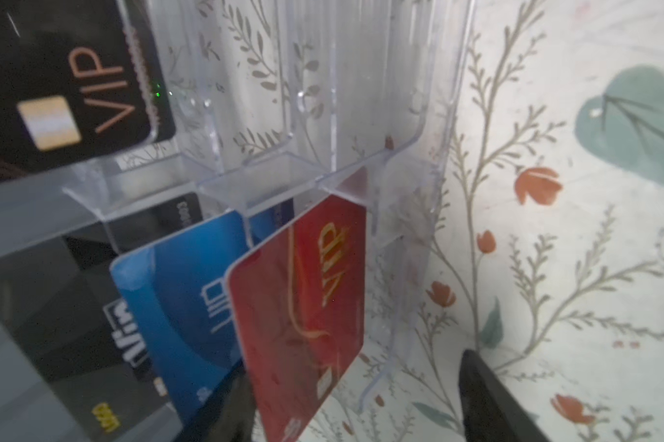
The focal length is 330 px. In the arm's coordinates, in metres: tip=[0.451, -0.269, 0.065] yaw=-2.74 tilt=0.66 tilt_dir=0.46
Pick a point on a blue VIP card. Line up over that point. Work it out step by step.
Blue VIP card: at (169, 276)
Going straight down, the gripper lands at: (427, 275)
Offset right in the picture ≈ -0.044 m
Offset up in the picture ≈ 0.026 m
Picture right, in the arm's axes = (cos(yaw), sin(yaw)) = (cos(-2.74), sin(-2.74)) = (-0.920, -0.391)
Picture up, in the arm's axes = (-sin(yaw), cos(yaw)) = (0.391, -0.920)
Move = offset right × picture right + offset up × picture up = -0.044 × (-0.920, -0.391) + 0.026 × (0.391, -0.920) = (0.051, -0.007) m
New position = tip + move = (0.451, -0.269) + (0.051, -0.007) = (0.502, -0.276) m
Length of the move = √(0.051² + (-0.007)²) = 0.051 m
Lined up before the move (within 0.02 m)? 0.051 ≥ 0.02, so no
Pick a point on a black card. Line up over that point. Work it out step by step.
Black card: at (49, 292)
Going straight down, the gripper lands at: (427, 275)
Offset right in the picture ≈ -0.066 m
Offset up in the picture ≈ 0.025 m (measured in the arm's xy plane; from this camera angle, the point appears below the landing spot)
Picture right, in the arm's axes = (cos(yaw), sin(yaw)) = (cos(-2.74), sin(-2.74)) = (-0.920, -0.391)
Picture up, in the arm's axes = (-sin(yaw), cos(yaw)) = (0.391, -0.920)
Move = offset right × picture right + offset up × picture up = -0.066 × (-0.920, -0.391) + 0.025 × (0.391, -0.920) = (0.070, 0.003) m
New position = tip + move = (0.451, -0.269) + (0.070, 0.003) = (0.521, -0.266) m
Length of the move = √(0.070² + 0.003²) = 0.070 m
Lined up before the move (within 0.02 m)? 0.070 ≥ 0.02, so no
